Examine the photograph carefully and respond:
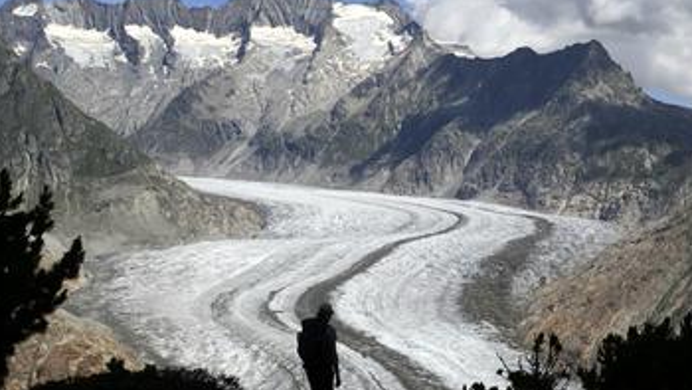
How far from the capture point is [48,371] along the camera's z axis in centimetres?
6937

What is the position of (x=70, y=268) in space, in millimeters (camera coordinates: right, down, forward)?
(-7438, 1971, 29469)

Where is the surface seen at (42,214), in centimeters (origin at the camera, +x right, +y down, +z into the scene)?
(-804, 52, 2891)

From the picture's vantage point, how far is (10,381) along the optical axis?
66921 millimetres

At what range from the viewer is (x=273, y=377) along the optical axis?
7894 centimetres

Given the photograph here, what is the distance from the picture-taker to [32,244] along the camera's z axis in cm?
2811

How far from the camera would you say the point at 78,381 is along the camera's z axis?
66.1 feet

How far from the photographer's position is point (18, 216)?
27.7 m

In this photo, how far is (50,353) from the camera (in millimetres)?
70961

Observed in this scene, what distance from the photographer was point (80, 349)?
71.7 m

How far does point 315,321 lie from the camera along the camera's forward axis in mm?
21026

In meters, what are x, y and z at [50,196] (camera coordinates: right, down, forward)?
(-8.42, 0.06, 31.05)
